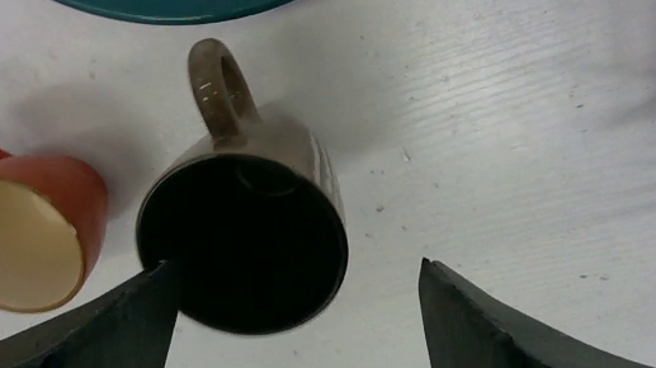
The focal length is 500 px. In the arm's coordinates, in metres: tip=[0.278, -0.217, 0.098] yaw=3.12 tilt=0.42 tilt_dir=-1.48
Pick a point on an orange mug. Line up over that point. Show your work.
Orange mug: pixel (18, 229)
Where the gripper would land: (312, 181)
Gap right in the picture: about -0.113 m
Gap up in the picture: about -0.004 m
Picture right, in the arm's axes = (cos(yaw), sin(yaw)) = (cos(3.12), sin(3.12)) = (-1.000, 0.022)
Picture up, in the arm's axes = (-sin(yaw), cos(yaw)) = (-0.022, -1.000)
Move = gap right * picture right + gap up * picture up = -0.113 * (-1.000, 0.022) + (-0.004) * (-0.022, -1.000) = (0.113, 0.002) m
New position = tip + move = (0.278, -0.217) + (0.113, 0.002) = (0.391, -0.215) m
Distance to move = sqrt(0.113^2 + 0.002^2) = 0.113 m
Lined up to begin with (within 0.02 m)? 0.113 >= 0.02, so no
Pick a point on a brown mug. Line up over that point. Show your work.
Brown mug: pixel (245, 229)
Where the gripper would land: (312, 181)
Gap right in the picture: about -0.026 m
Gap up in the picture: about -0.009 m
Picture right, in the arm's axes = (cos(yaw), sin(yaw)) = (cos(3.12), sin(3.12)) = (-1.000, 0.022)
Picture up, in the arm's axes = (-sin(yaw), cos(yaw)) = (-0.022, -1.000)
Move = gap right * picture right + gap up * picture up = -0.026 * (-1.000, 0.022) + (-0.009) * (-0.022, -1.000) = (0.026, 0.008) m
New position = tip + move = (0.278, -0.217) + (0.026, 0.008) = (0.304, -0.209) m
Distance to move = sqrt(0.026^2 + 0.008^2) = 0.027 m
Lined up to begin with (within 0.02 m)? 0.027 >= 0.02, so no
